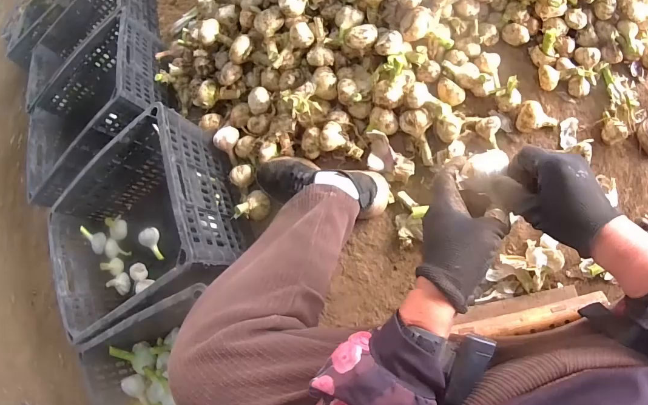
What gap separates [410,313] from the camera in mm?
304

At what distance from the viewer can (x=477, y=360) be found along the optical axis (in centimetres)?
29.0

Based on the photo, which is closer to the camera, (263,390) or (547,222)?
(547,222)

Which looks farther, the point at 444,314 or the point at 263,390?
the point at 263,390

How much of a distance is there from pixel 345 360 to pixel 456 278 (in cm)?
12.0

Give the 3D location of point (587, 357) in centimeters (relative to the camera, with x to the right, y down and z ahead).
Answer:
(21.8, 13.8, 24.2)

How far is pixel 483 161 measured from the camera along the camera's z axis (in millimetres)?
343

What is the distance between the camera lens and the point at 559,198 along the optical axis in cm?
27.4

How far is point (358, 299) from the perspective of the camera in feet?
2.11

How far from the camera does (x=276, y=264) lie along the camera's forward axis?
1.525 ft

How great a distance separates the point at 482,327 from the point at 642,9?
2.222 feet

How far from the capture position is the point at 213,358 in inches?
13.72

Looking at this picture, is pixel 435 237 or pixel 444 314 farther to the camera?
pixel 435 237

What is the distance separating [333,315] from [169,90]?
0.67 metres

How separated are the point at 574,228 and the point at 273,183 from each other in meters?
0.54

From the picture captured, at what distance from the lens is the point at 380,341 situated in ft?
1.00

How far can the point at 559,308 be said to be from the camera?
1.351 ft

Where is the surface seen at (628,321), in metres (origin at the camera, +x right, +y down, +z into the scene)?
(0.274, 0.114, 0.248)

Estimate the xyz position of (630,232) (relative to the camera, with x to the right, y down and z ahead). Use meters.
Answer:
(0.264, 0.025, 0.245)

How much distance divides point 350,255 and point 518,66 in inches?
18.99

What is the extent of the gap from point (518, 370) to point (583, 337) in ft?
0.26
